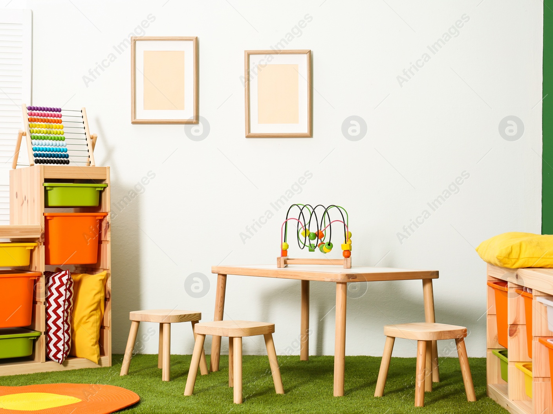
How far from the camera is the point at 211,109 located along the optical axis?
344 centimetres

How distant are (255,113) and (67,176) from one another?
1.19m

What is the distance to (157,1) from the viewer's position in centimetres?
345

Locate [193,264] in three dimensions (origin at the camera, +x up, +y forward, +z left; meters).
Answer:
(-0.36, 3.42, 0.52)

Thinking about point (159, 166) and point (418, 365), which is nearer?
point (418, 365)

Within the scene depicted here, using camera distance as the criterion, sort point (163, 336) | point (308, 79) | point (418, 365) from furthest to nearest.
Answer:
1. point (308, 79)
2. point (163, 336)
3. point (418, 365)

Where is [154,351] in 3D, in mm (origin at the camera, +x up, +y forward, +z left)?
(-915, 3400, 769)

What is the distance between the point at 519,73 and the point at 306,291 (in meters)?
1.91

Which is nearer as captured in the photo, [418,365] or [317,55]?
[418,365]

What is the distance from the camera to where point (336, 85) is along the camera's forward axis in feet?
11.2

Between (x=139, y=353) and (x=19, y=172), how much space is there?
1.31 metres

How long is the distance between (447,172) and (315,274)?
1427mm

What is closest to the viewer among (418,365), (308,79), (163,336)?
(418,365)

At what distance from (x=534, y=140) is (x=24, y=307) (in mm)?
3154

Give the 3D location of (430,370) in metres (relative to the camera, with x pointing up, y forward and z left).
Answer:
(-0.76, 2.50, -0.71)

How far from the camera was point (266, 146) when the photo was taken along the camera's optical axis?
3.43m

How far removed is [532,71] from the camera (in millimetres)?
3388

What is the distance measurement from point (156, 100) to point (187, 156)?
405 millimetres

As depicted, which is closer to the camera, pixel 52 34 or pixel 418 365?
pixel 418 365

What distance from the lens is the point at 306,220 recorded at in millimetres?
3402

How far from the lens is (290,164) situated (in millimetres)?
3424

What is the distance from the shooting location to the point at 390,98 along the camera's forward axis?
11.2 feet

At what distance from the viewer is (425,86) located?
11.2ft
